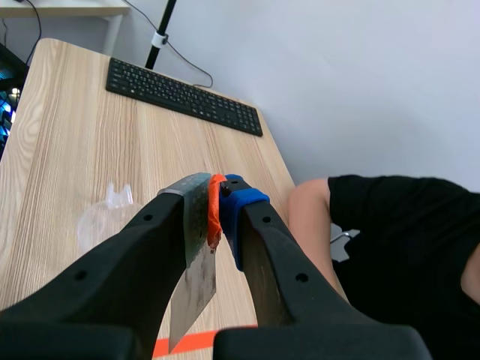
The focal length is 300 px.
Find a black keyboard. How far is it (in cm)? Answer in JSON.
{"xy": [137, 82], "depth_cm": 68.3}
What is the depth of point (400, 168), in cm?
80.1
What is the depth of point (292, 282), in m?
0.065
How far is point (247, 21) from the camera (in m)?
0.823
